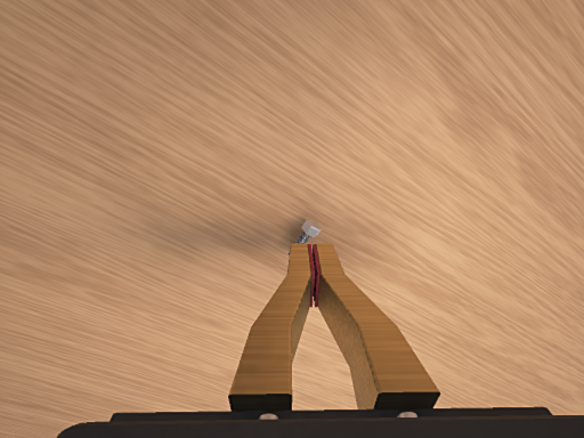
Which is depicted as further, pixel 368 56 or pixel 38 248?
pixel 38 248

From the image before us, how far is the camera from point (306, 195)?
14.2 cm

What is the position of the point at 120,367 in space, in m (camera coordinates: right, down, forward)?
(-0.146, 0.126, 0.217)

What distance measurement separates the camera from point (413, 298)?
0.184 meters

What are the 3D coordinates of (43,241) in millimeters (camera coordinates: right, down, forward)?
(-148, 13, 153)

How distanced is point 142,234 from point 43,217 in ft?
0.174

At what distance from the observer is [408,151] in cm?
13.1

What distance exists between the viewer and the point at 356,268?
0.555ft

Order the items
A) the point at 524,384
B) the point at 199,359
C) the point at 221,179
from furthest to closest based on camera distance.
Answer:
the point at 524,384
the point at 199,359
the point at 221,179

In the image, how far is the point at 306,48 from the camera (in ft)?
0.357

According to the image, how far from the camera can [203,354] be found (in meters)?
0.210

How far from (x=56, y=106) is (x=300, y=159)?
11.5 centimetres

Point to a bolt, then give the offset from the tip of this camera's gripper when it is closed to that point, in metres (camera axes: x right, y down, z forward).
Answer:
(308,230), offset (-0.001, -0.015, 0.007)

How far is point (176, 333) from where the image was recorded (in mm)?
197

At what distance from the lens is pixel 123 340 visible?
0.654 feet

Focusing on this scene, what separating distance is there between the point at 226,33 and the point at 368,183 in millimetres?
96

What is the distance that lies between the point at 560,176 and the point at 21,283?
1.095ft

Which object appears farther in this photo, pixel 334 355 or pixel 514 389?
pixel 514 389
